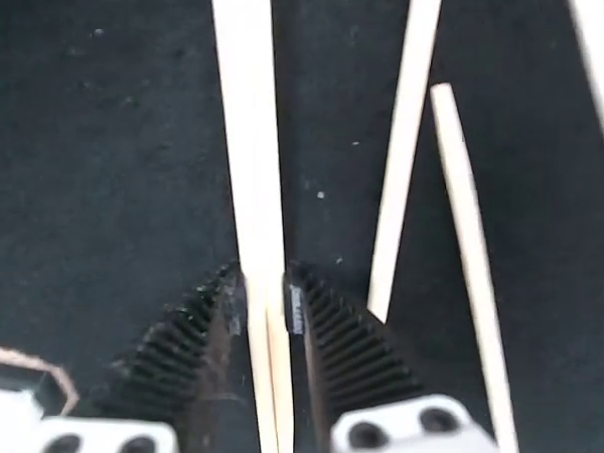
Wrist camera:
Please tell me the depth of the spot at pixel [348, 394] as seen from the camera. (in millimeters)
89 millimeters.

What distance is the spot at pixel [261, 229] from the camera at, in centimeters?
12.1 centimeters.

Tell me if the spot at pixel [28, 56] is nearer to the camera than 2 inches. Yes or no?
No.

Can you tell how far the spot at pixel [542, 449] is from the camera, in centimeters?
17.6 centimeters.

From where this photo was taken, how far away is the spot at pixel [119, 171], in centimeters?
11.2 centimeters.

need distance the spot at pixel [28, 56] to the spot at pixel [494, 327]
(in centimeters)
14.6 centimeters.

